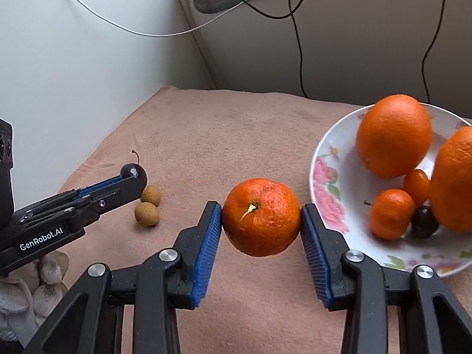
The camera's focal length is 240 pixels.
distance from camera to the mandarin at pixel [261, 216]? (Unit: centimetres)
10.2 centimetres
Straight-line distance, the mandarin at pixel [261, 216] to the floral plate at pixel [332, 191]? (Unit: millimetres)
104 millimetres
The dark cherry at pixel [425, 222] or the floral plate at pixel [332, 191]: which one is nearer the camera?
The dark cherry
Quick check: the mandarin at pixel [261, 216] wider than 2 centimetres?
Yes
